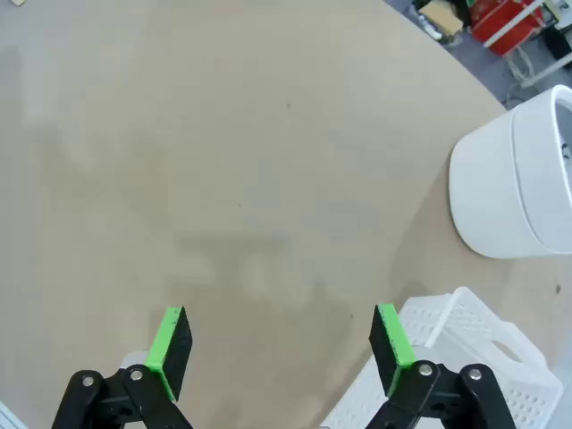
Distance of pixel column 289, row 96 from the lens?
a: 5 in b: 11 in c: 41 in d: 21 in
b
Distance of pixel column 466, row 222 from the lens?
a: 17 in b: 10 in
b
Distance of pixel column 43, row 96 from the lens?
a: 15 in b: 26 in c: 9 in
c
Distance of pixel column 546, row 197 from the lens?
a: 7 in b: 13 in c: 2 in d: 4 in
a
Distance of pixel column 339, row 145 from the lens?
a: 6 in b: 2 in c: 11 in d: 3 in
c
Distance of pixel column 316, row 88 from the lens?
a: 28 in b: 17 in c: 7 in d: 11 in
d
